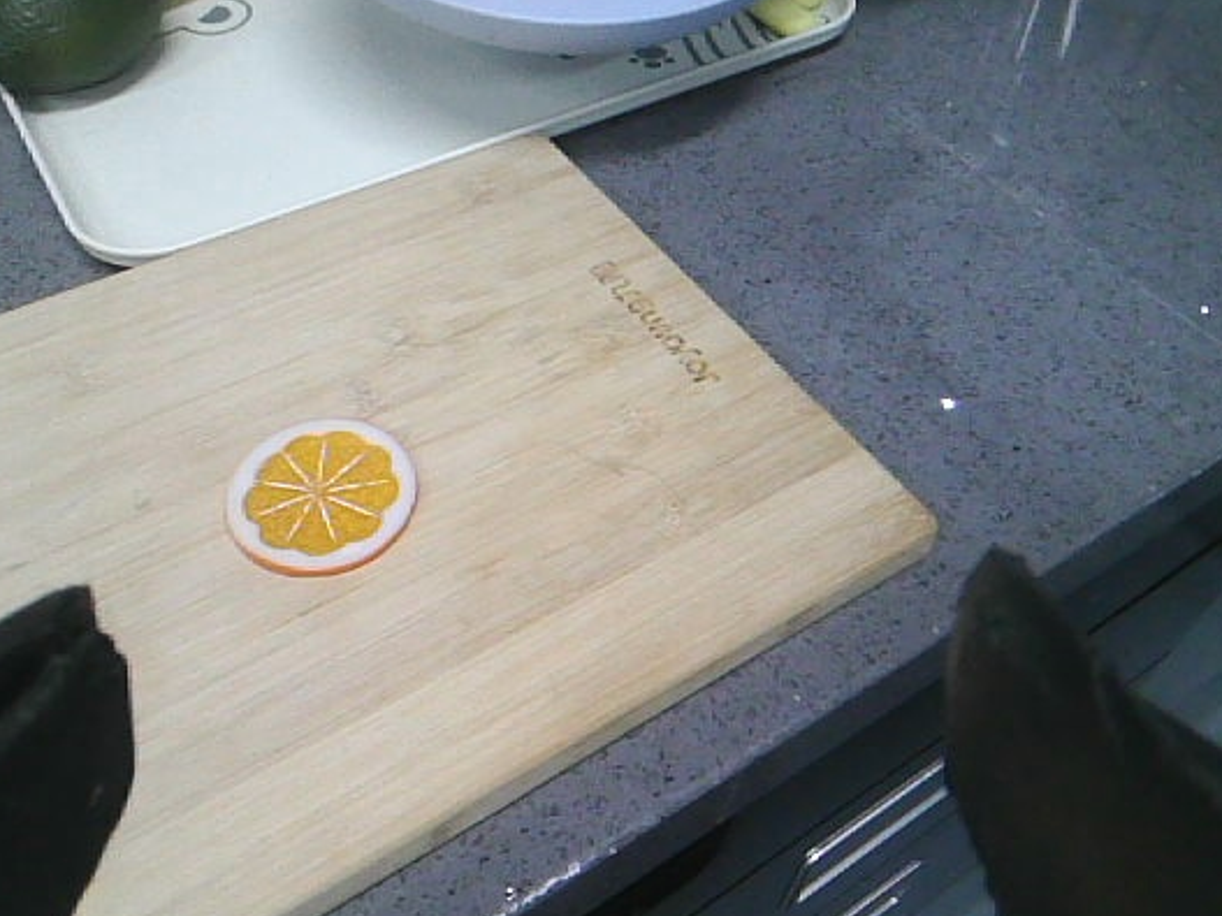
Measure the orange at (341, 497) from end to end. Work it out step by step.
Real span ≈ 5.7 cm
Edges: (228, 497), (416, 497)
Span in the image = 416 - 228 = 188 px
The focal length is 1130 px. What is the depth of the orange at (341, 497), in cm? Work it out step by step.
Distance from the camera = focal length × real span / span in the image = 1130 × 5.7 / 188 = 34.3 cm
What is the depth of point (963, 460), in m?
0.379
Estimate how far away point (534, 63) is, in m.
0.528
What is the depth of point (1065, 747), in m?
0.084
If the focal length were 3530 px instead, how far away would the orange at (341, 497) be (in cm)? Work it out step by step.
Distance from the camera = focal length × real span / span in the image = 3530 × 5.7 / 188 = 107.0 cm
